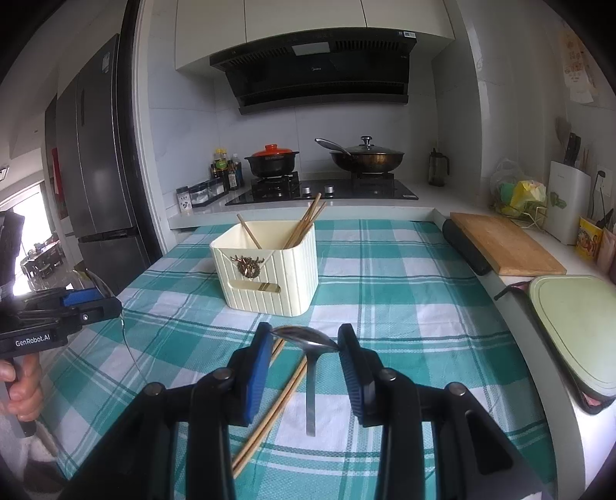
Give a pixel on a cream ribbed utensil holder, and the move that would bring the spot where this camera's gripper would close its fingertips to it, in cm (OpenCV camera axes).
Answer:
[266, 265], offset (-5.7, -3.8, 22.0)

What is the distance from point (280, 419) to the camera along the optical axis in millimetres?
232

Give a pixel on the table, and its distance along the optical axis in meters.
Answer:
(404, 289), 0.422 meters

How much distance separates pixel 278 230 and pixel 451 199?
0.72m

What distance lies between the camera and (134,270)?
100.4 centimetres

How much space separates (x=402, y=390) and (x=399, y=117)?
1344mm

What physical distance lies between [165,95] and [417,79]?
1.26 m

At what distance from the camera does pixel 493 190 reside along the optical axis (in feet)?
2.00

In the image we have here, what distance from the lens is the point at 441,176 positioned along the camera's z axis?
987 mm

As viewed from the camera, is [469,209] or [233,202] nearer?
[469,209]

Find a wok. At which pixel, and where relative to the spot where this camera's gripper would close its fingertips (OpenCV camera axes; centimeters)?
[366, 157], offset (23.4, -44.6, 67.7)

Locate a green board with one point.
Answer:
(578,327)

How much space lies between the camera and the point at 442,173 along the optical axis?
3.181 ft

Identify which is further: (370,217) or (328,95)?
(328,95)

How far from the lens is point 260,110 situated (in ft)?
3.45

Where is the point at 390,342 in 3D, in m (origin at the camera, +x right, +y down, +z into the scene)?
(0.126, 0.112, 0.318)

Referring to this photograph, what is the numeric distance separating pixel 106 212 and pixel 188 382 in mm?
1135

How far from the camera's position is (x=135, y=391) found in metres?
0.25

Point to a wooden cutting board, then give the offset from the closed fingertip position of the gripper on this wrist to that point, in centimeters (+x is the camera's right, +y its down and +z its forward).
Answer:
(500,242), offset (43.2, -8.9, 25.7)

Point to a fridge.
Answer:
(103,173)

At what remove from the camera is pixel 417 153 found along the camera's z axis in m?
1.07

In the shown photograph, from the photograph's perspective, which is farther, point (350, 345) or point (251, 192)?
point (251, 192)

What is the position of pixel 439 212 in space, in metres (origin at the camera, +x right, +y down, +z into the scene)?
(0.419, -0.166, 0.632)
